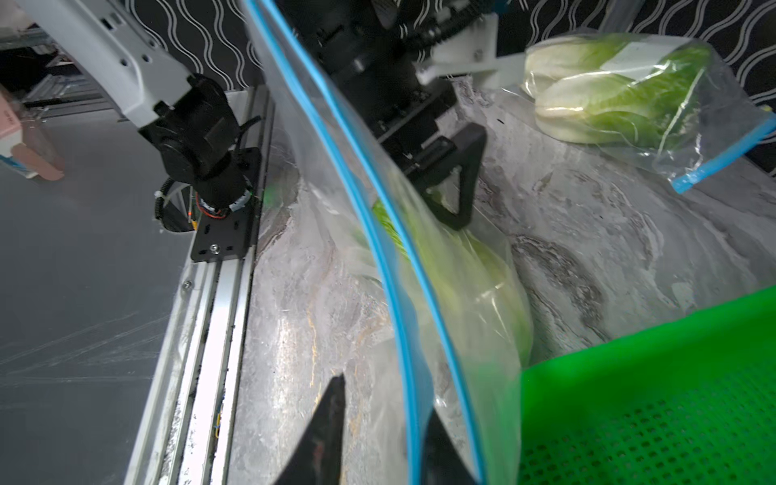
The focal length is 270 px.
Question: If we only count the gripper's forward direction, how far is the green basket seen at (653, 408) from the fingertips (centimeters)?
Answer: Approx. 9.5 cm.

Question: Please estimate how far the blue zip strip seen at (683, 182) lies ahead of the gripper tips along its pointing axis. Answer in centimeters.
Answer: I'd say 23.3 cm.

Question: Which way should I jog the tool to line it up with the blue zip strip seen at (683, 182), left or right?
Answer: Going by the photo, right.

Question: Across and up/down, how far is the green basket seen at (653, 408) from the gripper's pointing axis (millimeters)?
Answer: Move the gripper 248 mm to the right and 150 mm down.

